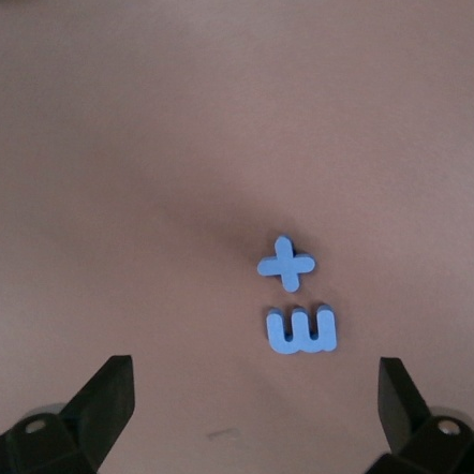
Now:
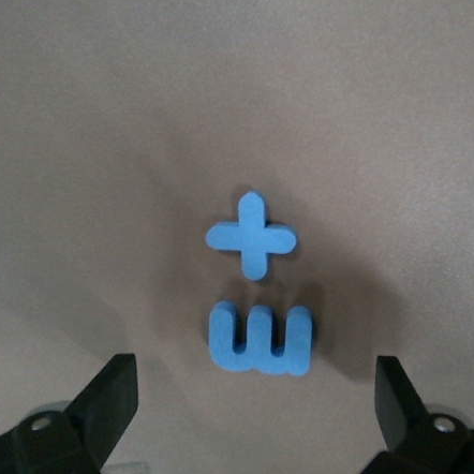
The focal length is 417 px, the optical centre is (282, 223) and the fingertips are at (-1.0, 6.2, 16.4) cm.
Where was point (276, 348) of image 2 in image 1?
[313, 335]
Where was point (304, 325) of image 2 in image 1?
[328, 317]
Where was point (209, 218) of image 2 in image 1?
[257, 256]
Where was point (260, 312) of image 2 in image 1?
[298, 312]
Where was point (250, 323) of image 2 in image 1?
[293, 320]
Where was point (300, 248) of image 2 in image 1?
[319, 267]
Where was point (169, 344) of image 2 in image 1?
[242, 341]
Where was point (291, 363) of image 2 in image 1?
[323, 343]
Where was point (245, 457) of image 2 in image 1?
[303, 413]
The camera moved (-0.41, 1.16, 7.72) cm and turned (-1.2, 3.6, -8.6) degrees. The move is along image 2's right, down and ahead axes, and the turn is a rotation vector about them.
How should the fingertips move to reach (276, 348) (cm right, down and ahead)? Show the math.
Same point in image 1: (313, 335)
Lens distortion: small
Without the rotation = (313, 335) rotated by (1.2, -3.6, 8.6) degrees = (270, 327)
Disparity in y = 327 - 348 = -21 px
Pixels from centre = 327 - 223 = 104 px
Depth = (focal length * move down - pixels from centre * move ahead) / disparity = (417 * 1.16 - 104 * 7.72) / (-21) = (483.72 - 802.88) / (-21) = -319.16 / (-21) = 15.2 cm
Right of the camera = (x - centre x) * depth / focal length = (276 - 282) * 15.2 / 417 = -0.2 cm
Down from the camera = (y - centre y) * depth / focal length = (348 - 223) * 15.2 / 417 = 4.6 cm
From the fingertips = (right, down, depth) - fingertips = (-0.2, 4.6, 15.2) - (-1.0, 6.2, 16.4) = (0.8, -1.6, -1.2) cm
Would the fingertips close on that exact spot? maybe
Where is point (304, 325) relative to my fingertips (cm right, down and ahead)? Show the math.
Same point in image 1: (328, 317)
Lens distortion: small
Without the rotation = (328, 317) rotated by (1.2, -3.6, 8.6) degrees = (288, 311)
Disparity in x = 288 - 304 = -16 px
Pixels from centre = 288 - 282 = 6 px
Depth = (focal length * move right - pixels from centre * move ahead) / disparity = (417 * (-0.41) - 6 * 7.72) / (-16) = (-170.97 - 46.32) / (-16) = -217.29 / (-16) = 13.6 cm
Right of the camera = (x - centre x) * depth / focal length = (304 - 282) * 13.6 / 417 = 0.7 cm
Down from the camera = (y - centre y) * depth / focal length = (325 - 223) * 13.6 / 417 = 3.3 cm
From the fingertips = (right, down, depth) - fingertips = (0.7, 3.3, 13.6) - (-1.0, 6.2, 16.4) = (1.7, -2.9, -2.8) cm
Would the fingertips close on that exact spot? no
